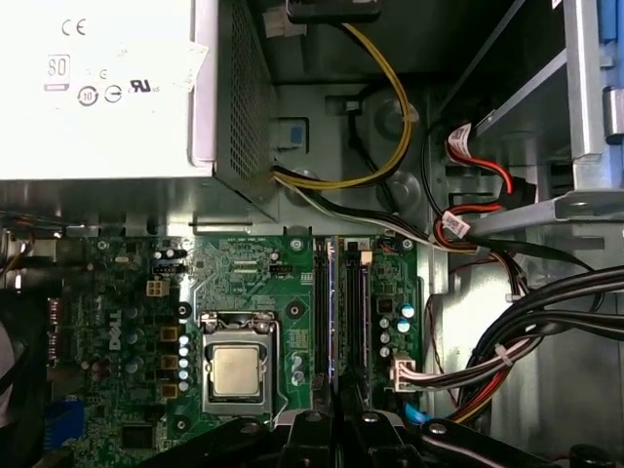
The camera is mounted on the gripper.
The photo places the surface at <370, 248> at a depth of 25.3 cm.
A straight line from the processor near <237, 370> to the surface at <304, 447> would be 17.1 cm long.
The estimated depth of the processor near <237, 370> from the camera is 24.7 cm.
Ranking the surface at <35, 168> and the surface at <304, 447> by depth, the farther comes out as the surface at <35, 168>.
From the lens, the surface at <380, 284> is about 25.2 cm away.
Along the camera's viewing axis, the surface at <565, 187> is 25.6 cm out.
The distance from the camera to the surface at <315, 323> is 24.8 cm.
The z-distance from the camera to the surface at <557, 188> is 25.5 cm.
